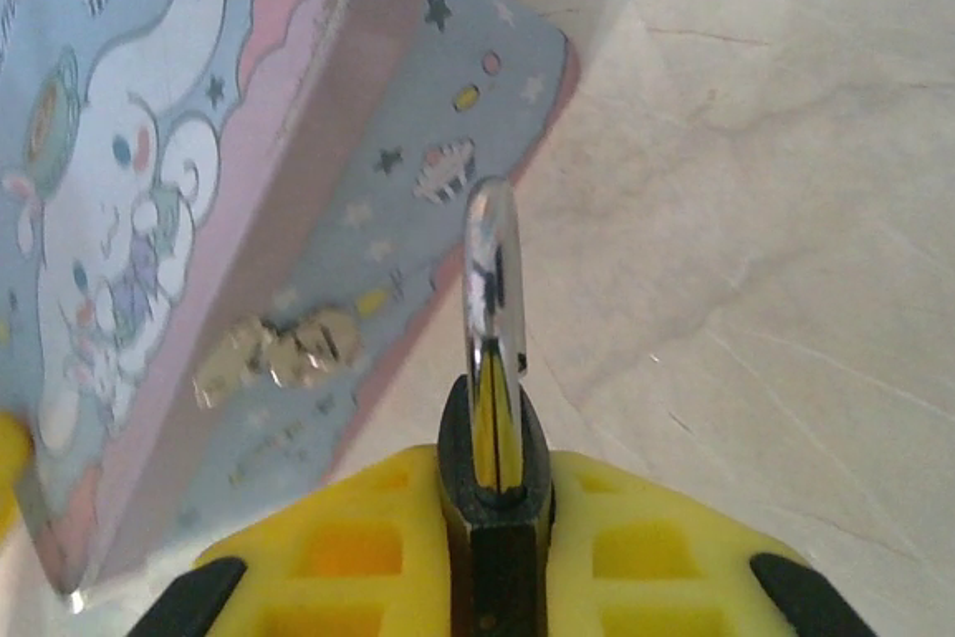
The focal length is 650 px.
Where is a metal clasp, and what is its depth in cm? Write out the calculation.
Position in the image: (280, 348)
Endpoints: (198, 370), (358, 335)
Apparent size = sqrt((358 - 198)^2 + (370 - 335)^2) = 164 px
True size ≈ 3.7 cm
Depth = focal length * true size / apparent size = 650 * 3.7 / 164 = 14.7 cm
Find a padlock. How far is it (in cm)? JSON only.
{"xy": [512, 293], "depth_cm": 7.2}
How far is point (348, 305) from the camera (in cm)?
14.5
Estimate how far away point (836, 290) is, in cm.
12.2
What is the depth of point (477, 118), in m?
0.131
